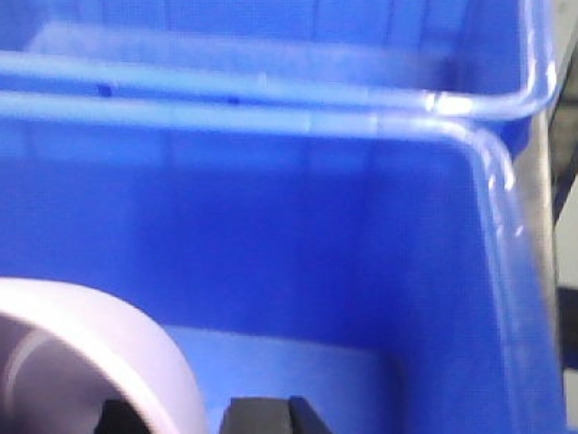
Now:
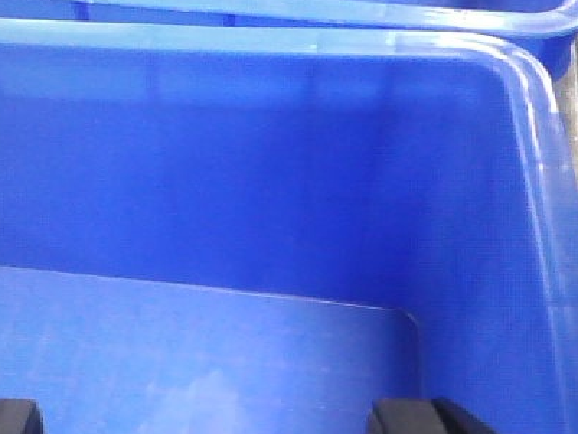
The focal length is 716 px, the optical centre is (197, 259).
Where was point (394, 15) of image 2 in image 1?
[376, 97]
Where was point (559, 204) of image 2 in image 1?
[514, 261]
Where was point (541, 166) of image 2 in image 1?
[499, 230]
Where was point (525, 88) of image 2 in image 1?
[487, 165]
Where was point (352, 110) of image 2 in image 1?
[341, 178]
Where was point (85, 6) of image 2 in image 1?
[111, 87]
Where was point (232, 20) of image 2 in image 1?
[236, 101]
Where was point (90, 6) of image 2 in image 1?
[115, 88]
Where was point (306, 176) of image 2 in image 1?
[301, 234]
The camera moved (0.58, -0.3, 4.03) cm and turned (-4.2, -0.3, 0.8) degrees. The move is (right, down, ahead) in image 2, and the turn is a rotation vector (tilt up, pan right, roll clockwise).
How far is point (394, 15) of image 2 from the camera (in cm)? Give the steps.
Same point in image 1: (376, 97)
Lens distortion: small
Without the rotation = (376, 97) rotated by (4.2, 0.3, -0.8) degrees = (381, 38)
Disparity in y = 38 - 15 = 23 px
Pixels from centre = 38 - 259 = -221 px
Depth = (focal length * move down - pixels from centre * move ahead) / disparity = (716 * (-0.3) - (-221) * 4.03) / 23 = (-214.8 - (-890.63)) / 23 = 675.83 / 23 = 29.4 cm
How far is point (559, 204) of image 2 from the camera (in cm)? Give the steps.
Same point in image 1: (514, 261)
Lens distortion: small
Without the rotation = (514, 261) rotated by (4.2, 0.3, -0.8) degrees = (519, 204)
Disparity in x = 519 - 559 = -40 px
Pixels from centre = 519 - 197 = 322 px
Depth = (focal length * move right - pixels from centre * move ahead) / disparity = (716 * 0.58 - 322 * 4.03) / (-40) = (415.28 - 1297.66) / (-40) = -882.38 / (-40) = 22.1 cm
